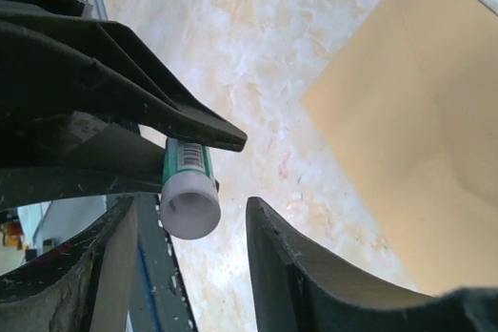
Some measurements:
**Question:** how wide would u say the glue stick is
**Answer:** 1.8cm

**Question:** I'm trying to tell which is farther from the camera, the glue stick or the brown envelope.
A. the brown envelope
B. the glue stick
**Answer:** A

